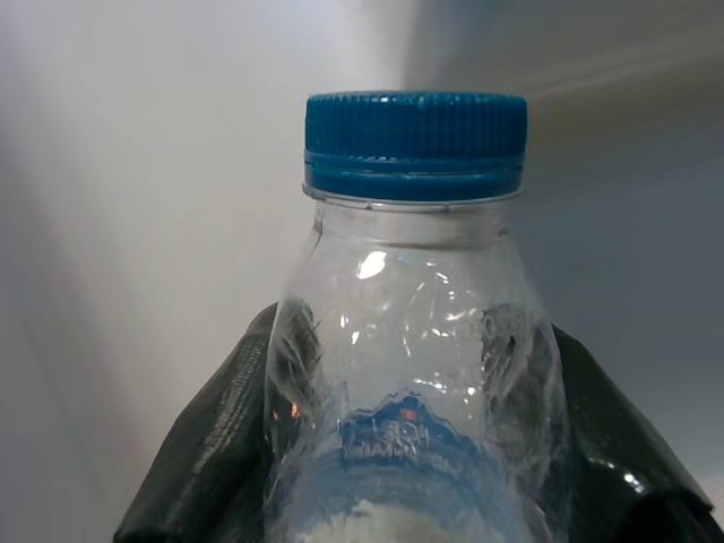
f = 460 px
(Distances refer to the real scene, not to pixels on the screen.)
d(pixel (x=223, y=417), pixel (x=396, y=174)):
4.1 cm
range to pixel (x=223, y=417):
6.3 cm
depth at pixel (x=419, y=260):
6.6 cm
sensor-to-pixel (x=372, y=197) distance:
6.3 cm
